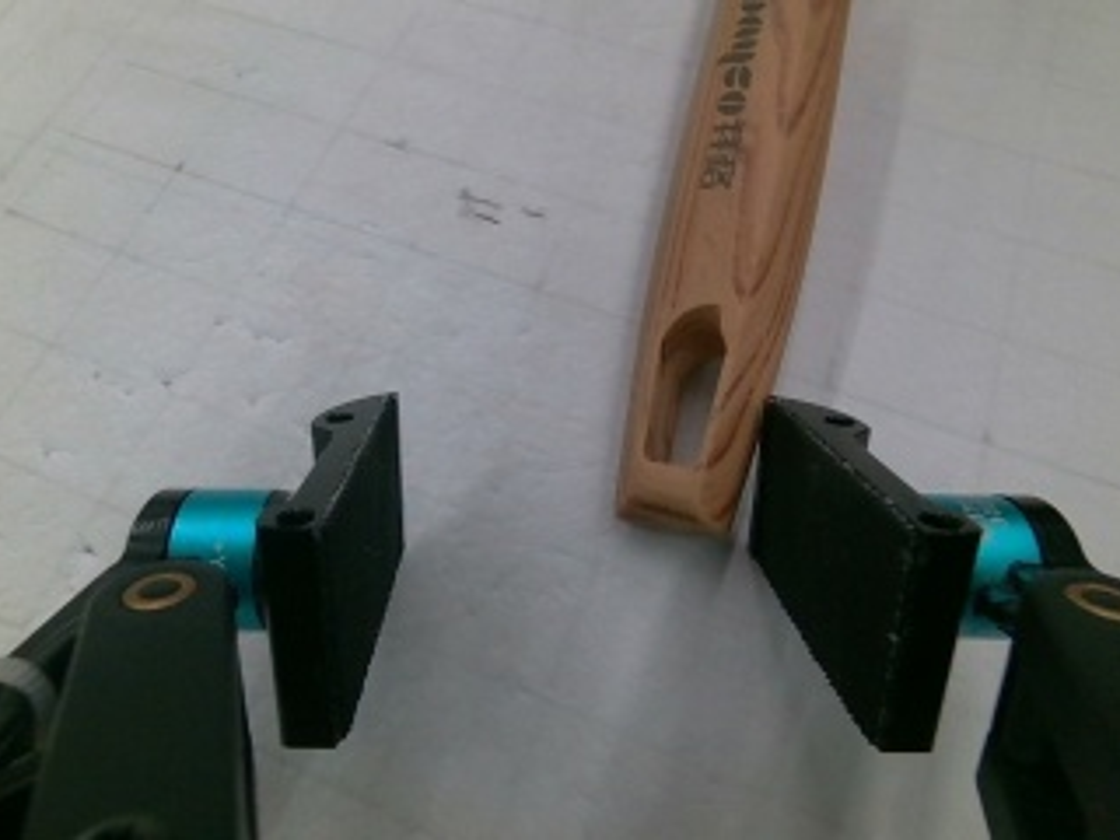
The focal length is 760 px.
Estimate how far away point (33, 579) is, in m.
0.110
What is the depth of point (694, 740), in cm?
9.9
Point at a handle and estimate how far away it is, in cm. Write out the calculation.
Location: (726, 285)
Endpoints: (660, 243), (801, 274)
Size in pixels = √((801 - 660)² + (274 - 243)²) = 144 px
Actual size ≈ 2.1 cm
Distance from the camera = focal length · actual size / size in pixels = 760 · 2.1 / 144 = 11.1 cm
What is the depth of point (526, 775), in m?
0.098
